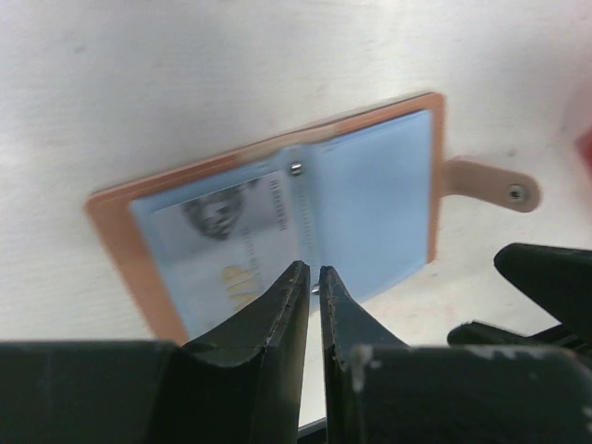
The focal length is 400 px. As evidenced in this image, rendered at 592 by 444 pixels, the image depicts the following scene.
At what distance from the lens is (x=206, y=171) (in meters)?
0.162

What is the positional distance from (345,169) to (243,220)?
5.1 cm

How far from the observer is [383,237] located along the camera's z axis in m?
0.210

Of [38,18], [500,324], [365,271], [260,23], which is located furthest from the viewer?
[500,324]

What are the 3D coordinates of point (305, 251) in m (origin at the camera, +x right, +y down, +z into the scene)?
(0.005, 0.014, 0.196)

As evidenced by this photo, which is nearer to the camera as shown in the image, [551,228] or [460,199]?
[460,199]

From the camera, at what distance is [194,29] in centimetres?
13.7

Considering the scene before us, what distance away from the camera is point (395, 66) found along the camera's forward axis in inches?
6.79

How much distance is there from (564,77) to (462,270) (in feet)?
0.436

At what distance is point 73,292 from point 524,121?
24.4 cm

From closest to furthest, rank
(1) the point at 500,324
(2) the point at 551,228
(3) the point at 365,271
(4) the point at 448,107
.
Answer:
(4) the point at 448,107 → (3) the point at 365,271 → (2) the point at 551,228 → (1) the point at 500,324

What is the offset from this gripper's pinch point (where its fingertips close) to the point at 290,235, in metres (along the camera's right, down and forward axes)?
(-0.009, -0.012, 0.041)

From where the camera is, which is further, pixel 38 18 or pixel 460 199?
pixel 460 199

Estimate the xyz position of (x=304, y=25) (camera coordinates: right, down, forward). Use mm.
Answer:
(4, -73, 150)

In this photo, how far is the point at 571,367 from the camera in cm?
3.0

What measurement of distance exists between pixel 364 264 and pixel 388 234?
0.067ft

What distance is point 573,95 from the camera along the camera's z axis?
0.742 feet

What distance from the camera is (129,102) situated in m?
0.141

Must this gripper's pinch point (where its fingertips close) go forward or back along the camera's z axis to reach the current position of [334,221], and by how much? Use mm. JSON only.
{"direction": "forward", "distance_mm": 44}

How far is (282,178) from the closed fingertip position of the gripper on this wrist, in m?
0.046

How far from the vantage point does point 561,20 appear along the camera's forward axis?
0.196 metres

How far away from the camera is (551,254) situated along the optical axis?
0.468 feet

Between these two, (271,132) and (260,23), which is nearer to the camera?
(260,23)

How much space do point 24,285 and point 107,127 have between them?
0.070m

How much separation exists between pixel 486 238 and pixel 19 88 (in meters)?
0.255

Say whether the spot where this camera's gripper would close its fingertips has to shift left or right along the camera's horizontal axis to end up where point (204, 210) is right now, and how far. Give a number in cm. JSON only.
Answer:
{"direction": "left", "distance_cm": 4.4}

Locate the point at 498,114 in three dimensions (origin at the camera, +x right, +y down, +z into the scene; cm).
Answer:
(11.0, -5.9, 21.0)
